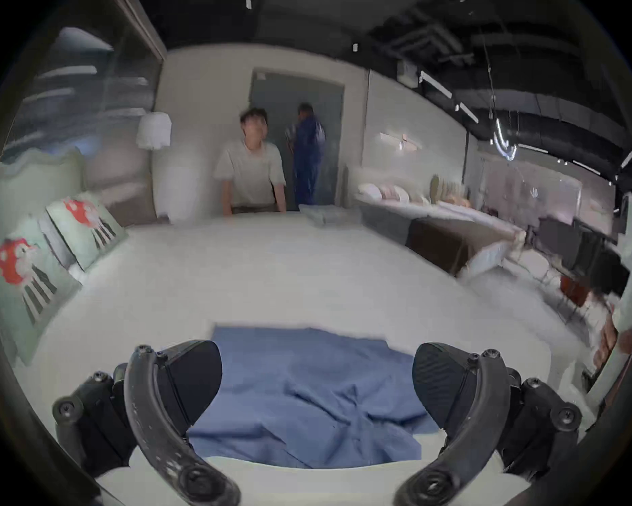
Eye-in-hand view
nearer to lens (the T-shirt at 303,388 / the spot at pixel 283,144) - the T-shirt at 303,388
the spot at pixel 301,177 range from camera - 7.1 ft
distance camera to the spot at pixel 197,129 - 6.1 ft
